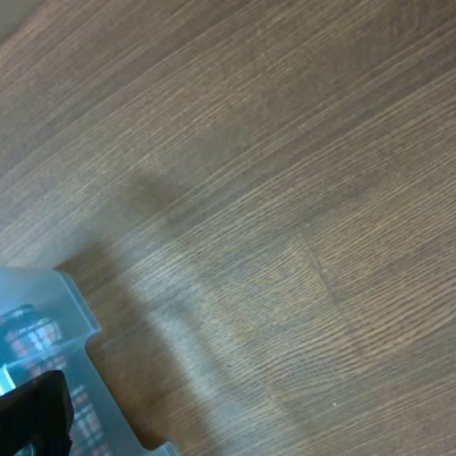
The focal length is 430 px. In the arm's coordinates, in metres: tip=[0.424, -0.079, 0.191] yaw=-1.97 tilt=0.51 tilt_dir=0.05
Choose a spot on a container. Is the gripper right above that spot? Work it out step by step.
Container: at (1, 324)
Spot straight below the gripper: (358, 295)
Offset right in the picture ≈ -0.237 m
Offset up in the picture ≈ -0.021 m
Picture right, in the arm's axes = (cos(yaw), sin(yaw)) = (cos(-1.97), sin(-1.97)) = (-0.389, -0.921)
Picture up, in the arm's axes = (-sin(yaw), cos(yaw)) = (0.921, -0.389)
Move = offset right × picture right + offset up × picture up = -0.237 × (-0.389, -0.921) + (-0.021) × (0.921, -0.389) = (0.073, 0.226) m
Goal = tip + move = (0.424, -0.079) + (0.073, 0.226) = (0.497, 0.147) m
Length of the move = √(0.073² + 0.226²) = 0.237 m
Lined up (within 0.02 m)? 0.237 ≥ 0.02, so no
